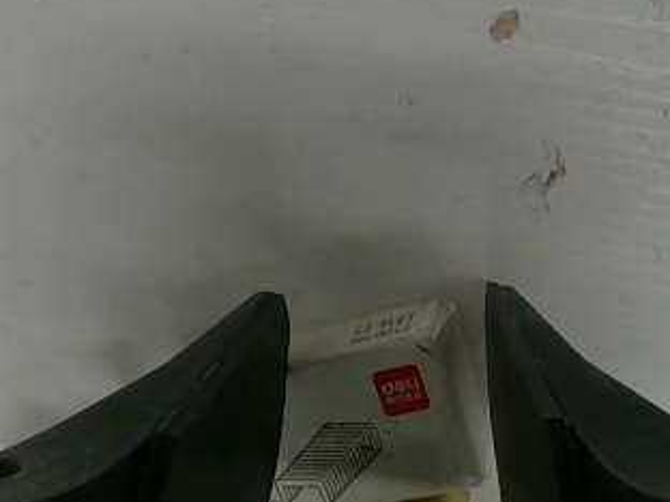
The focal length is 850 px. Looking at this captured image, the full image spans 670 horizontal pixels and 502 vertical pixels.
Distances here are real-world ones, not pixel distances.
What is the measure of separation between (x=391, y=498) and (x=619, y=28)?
0.288 feet

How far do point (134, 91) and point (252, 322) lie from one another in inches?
2.18

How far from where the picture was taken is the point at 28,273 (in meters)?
0.175

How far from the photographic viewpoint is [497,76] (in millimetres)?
138

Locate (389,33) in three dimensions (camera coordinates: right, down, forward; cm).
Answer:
(0.9, -3.7, 14.0)

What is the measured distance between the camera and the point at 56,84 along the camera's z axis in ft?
0.524

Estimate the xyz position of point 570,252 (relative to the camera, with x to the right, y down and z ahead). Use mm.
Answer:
(41, 0, 145)

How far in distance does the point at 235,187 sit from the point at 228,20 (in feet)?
0.099

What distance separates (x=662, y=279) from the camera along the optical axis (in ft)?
0.466

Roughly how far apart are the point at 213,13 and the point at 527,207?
0.209 ft

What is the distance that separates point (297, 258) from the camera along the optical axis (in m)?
0.159

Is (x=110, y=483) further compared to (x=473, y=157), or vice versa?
(x=473, y=157)

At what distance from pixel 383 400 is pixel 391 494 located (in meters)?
0.018

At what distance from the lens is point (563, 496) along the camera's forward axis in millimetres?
68

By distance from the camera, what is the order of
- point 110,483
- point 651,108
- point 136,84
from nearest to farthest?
point 110,483
point 651,108
point 136,84

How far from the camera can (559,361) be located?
0.105 meters

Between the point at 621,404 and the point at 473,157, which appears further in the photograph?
the point at 473,157

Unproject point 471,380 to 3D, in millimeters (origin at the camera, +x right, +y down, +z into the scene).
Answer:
(25, 23, 153)

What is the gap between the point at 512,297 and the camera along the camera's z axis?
13.5 centimetres

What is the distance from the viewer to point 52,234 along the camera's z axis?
0.171m

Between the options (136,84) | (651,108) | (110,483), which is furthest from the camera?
(136,84)

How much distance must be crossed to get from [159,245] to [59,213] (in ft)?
0.069

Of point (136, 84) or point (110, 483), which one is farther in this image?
point (136, 84)
